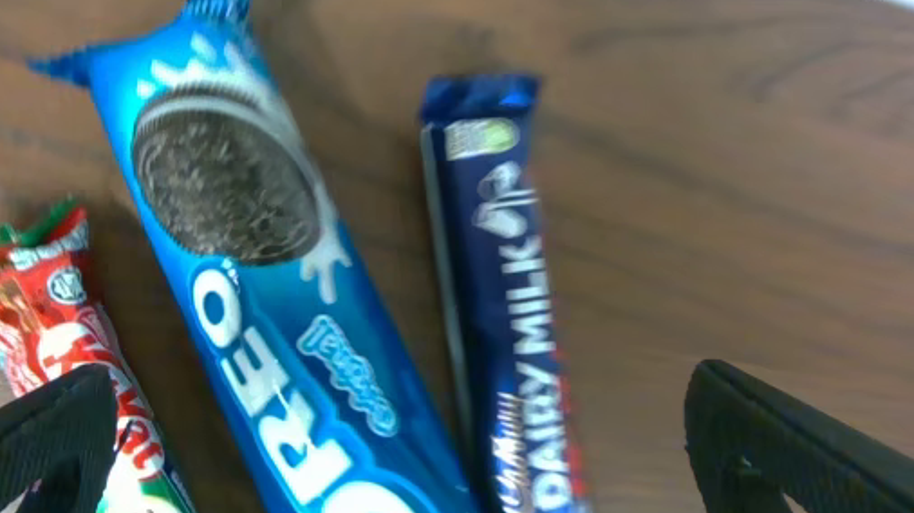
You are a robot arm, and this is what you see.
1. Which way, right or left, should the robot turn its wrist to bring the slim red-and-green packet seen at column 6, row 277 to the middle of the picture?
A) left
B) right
A
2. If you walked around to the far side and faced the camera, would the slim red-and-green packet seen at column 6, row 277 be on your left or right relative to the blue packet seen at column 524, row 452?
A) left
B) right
B
